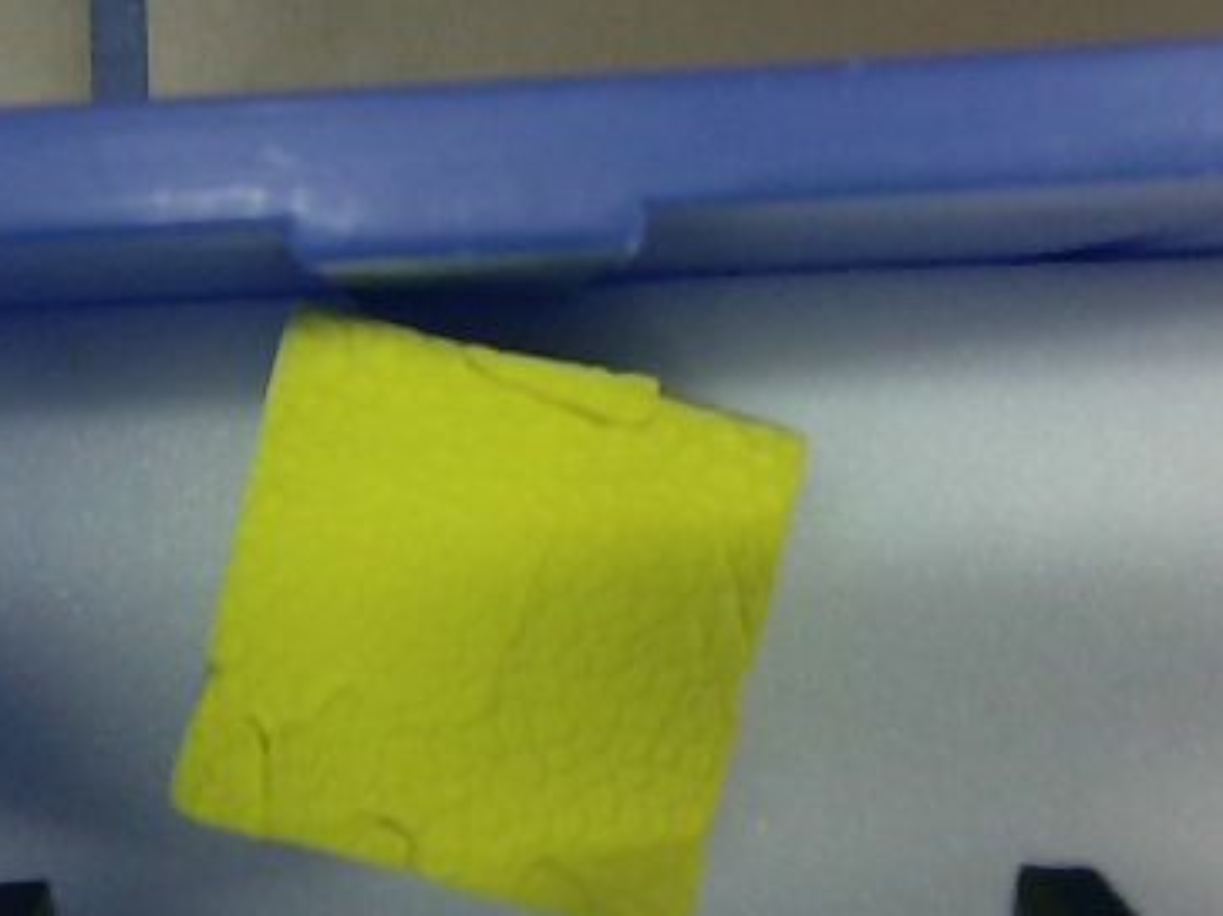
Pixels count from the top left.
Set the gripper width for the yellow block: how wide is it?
2.3 in
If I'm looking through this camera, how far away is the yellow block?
6.9 in
